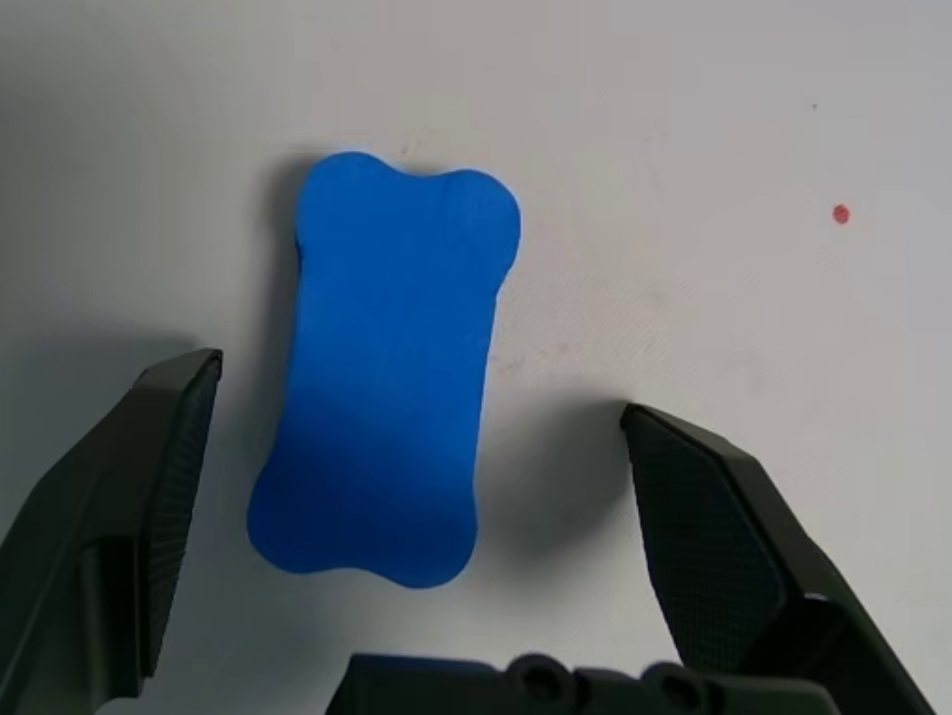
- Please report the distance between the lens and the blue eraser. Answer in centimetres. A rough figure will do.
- 14 centimeters
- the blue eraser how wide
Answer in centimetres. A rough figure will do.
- 4 centimeters
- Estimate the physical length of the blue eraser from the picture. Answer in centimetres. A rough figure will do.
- 8 centimeters
